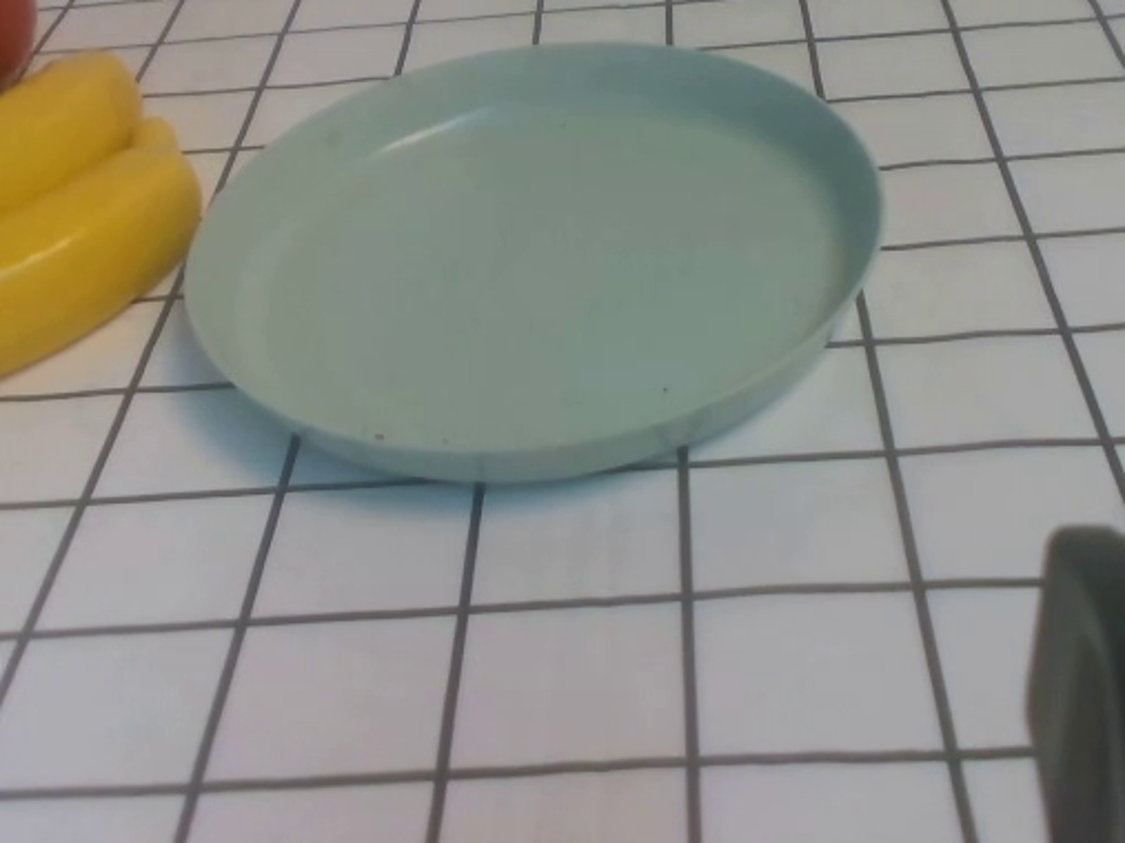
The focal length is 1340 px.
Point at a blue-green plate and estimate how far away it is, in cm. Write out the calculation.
Pixel: (538, 265)
Opposite edges: (187, 263), (870, 263)
Span in pixels = 870 − 187 = 683 px
Physical span ≈ 18.7 cm
Depth = focal length × physical span ÷ span in pixels = 1340 × 18.7 ÷ 683 = 36.7 cm
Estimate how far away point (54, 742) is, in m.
0.278
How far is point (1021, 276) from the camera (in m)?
0.365
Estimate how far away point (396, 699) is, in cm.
27.7
